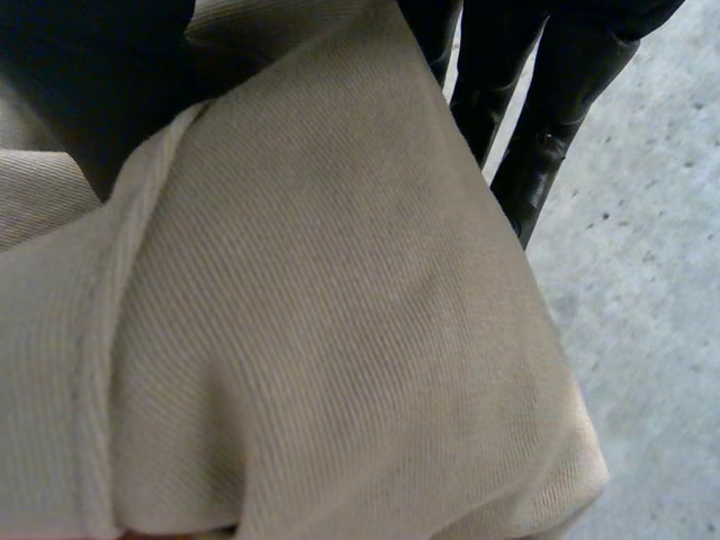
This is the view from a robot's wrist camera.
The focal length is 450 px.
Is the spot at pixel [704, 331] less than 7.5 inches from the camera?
No
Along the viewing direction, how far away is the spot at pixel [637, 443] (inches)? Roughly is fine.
About 17 inches
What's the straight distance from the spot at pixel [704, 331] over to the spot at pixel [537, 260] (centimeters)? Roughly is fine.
About 18 centimeters
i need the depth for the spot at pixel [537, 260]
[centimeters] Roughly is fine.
About 49 centimeters
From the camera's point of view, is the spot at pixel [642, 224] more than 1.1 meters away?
No
